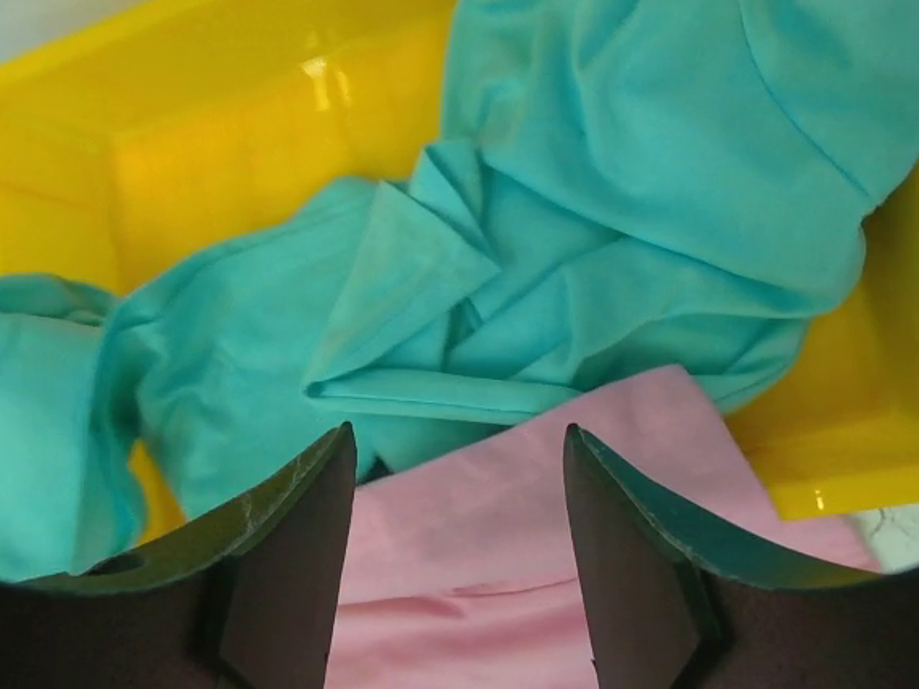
How far ahead of the fingertips, along the gripper's axis, is the yellow tray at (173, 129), in mm? -> 229 mm
How far ahead of the fingertips, along the gripper's axis, is the pink cloth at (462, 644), in mm? -> 6 mm
How far apart sideways are the gripper tips and the yellow tray, and in what direction, in mm? -> left 153 mm
